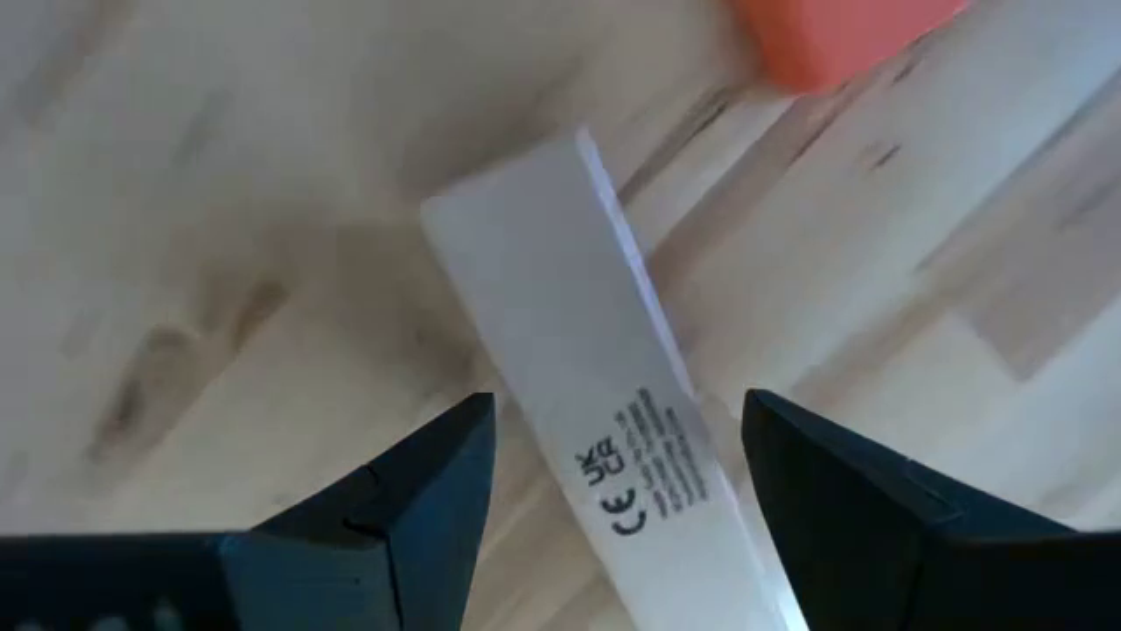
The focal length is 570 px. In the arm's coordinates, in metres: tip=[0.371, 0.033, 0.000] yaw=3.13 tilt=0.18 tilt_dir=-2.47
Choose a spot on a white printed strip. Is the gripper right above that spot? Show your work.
White printed strip: pixel (603, 351)
Where the gripper would land: (624, 413)
Gap right in the image ≈ -0.005 m
Gap up in the image ≈ 0.014 m
Image right, in the arm's axes = (cos(yaw), sin(yaw)) = (cos(3.13), sin(3.13)) = (-1.000, 0.012)
Image up, in the arm's axes = (-sin(yaw), cos(yaw)) = (-0.012, -1.000)
Move = gap right × image right + gap up × image up = -0.005 × (-1.000, 0.012) + 0.014 × (-0.012, -1.000) = (0.005, -0.014) m
New position = tip + move = (0.371, 0.033) + (0.005, -0.014) = (0.376, 0.019) m
Distance to move = √(0.005² + (-0.014)²) = 0.015 m
Lined up (within 0.02 m)? 0.015 < 0.02, so yes
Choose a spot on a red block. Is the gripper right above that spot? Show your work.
Red block: pixel (841, 35)
Where the gripper would land: (624, 413)
Gap right in the image ≈ 0.032 m
Gap up in the image ≈ 0.066 m
Image right, in the arm's axes = (cos(yaw), sin(yaw)) = (cos(3.13), sin(3.13)) = (-1.000, 0.012)
Image up, in the arm's axes = (-sin(yaw), cos(yaw)) = (-0.012, -1.000)
Move = gap right × image right + gap up × image up = 0.032 × (-1.000, 0.012) + 0.066 × (-0.012, -1.000) = (-0.033, -0.066) m
New position = tip + move = (0.371, 0.033) + (-0.033, -0.066) = (0.338, -0.033) m
Distance to move = √((-0.033)² + (-0.066)²) = 0.074 m
Lined up (within 0.02 m)? 0.074 ≥ 0.02, so no
